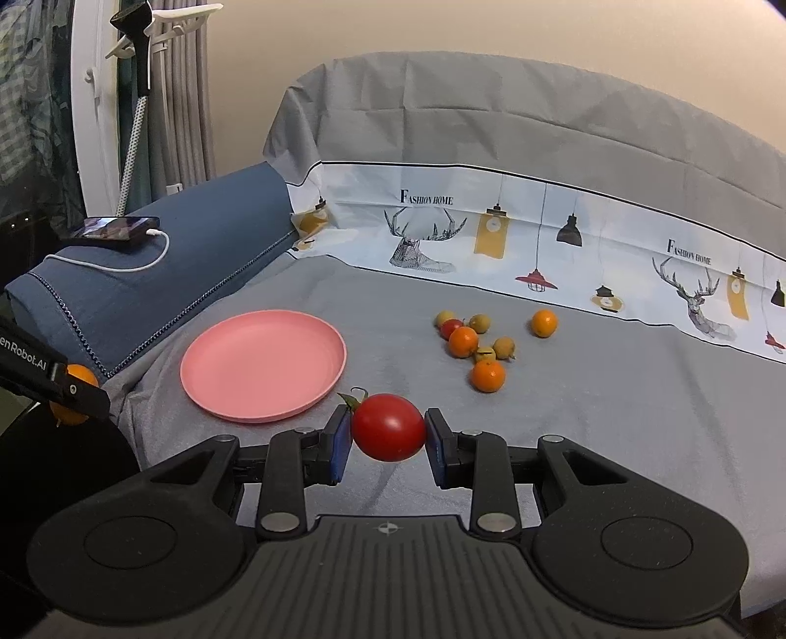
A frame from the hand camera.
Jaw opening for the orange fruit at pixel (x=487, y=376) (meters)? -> about 0.041 m
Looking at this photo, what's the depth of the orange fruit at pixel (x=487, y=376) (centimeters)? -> about 39.8 cm
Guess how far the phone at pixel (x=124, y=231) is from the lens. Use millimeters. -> about 363 mm
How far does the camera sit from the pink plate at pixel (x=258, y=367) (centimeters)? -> about 41.6 cm
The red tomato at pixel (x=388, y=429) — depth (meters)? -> about 0.126 m
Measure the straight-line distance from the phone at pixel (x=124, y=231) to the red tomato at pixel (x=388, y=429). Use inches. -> about 17.3 in
